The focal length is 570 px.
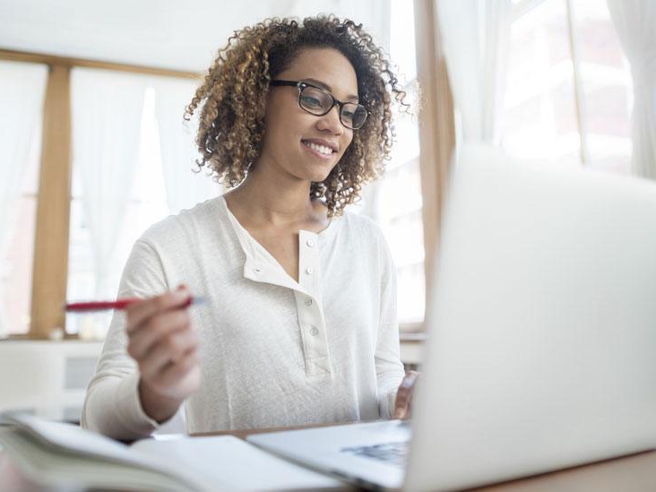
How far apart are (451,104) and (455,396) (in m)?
2.73

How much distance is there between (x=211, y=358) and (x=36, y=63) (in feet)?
16.2

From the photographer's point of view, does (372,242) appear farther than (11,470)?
Yes

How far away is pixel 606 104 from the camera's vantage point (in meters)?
2.10

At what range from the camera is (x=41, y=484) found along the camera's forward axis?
480mm

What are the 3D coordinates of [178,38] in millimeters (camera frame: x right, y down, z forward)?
(-1297, -1798, 4906)

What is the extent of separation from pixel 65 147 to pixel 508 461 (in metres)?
5.33

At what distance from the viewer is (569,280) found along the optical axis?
49cm

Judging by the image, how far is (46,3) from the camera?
4.24 m

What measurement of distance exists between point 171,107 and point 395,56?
278 cm

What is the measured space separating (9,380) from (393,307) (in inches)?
170

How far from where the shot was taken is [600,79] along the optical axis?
213cm

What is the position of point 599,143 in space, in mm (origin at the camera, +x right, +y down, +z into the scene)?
(989, -372, 2100)

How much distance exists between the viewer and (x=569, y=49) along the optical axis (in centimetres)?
229

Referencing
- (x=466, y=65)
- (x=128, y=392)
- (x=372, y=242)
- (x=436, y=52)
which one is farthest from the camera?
(x=436, y=52)

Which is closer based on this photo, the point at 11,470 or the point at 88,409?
the point at 11,470

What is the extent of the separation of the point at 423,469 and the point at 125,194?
5.13 meters

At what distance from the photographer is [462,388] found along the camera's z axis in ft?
1.42

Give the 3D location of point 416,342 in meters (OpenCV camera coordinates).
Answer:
(0.46, 0.50, 2.98)

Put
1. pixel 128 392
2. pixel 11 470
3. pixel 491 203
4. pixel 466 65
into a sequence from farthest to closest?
pixel 466 65 → pixel 128 392 → pixel 11 470 → pixel 491 203

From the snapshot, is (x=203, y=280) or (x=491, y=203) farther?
(x=203, y=280)

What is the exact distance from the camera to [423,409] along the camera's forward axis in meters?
0.42

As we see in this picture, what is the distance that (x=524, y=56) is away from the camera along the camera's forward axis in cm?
253
